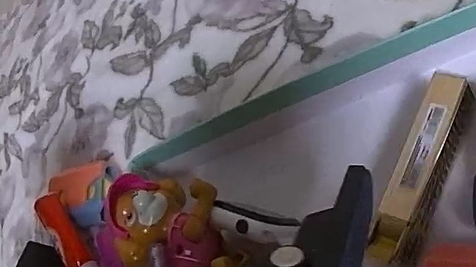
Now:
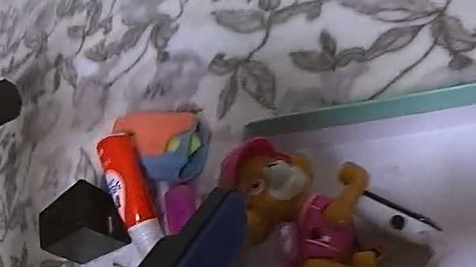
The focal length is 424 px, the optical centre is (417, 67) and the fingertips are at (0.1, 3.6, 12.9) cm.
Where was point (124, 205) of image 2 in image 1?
[64, 255]
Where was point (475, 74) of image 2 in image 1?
[324, 63]
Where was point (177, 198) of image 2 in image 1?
[104, 238]
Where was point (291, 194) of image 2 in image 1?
[156, 218]
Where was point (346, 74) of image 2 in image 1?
[216, 91]
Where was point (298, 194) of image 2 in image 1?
[163, 217]
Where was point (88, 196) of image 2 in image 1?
[34, 256]
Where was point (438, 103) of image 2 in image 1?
[282, 101]
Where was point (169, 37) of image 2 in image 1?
[79, 93]
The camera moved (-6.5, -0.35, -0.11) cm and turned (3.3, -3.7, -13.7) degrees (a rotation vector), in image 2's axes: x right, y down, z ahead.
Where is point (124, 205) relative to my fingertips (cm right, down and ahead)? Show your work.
Same point in image 1: (64, 255)
Lens distortion: too large to triangulate
Estimated depth ≈ 17.4 cm
Right of the camera ≈ -15.4 cm
Down from the camera ≈ 7.2 cm
Offset = (right, down, depth) − fingertips = (-15.4, 7.2, 17.4) − (0.1, 3.6, 12.9) = (-15.5, 3.6, 4.5) cm
Between the fingers? no
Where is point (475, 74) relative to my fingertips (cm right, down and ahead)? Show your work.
Same point in image 1: (324, 63)
Lens distortion: small
Corrected for the turn = (324, 63) rotated by (-3.3, 3.7, 13.7) degrees = (353, 69)
Shift in x = 353 − 475 = -122 px
Pixels from centre = 353 − 417 = -64 px
Depth = (focal length × move right − pixels from centre × move ahead) / shift = (424 × (-6.5) − (-64) × (-0.11)) / (-122) = (-2756 − 7.04) / (-122) = -2763.04 / (-122) = 22.6 cm
Right of the camera = (x − centre x) × depth / focal length = (475 − 417) × 22.6 / 424 = 3.1 cm
Down from the camera = (y − centre y) × depth / focal length = (74 − 67) × 22.6 / 424 = 0.4 cm
Offset = (right, down, depth) − fingertips = (3.1, 0.4, 22.6) − (0.1, 3.6, 12.9) = (3.0, -3.2, 9.7) cm
Between the fingers? no
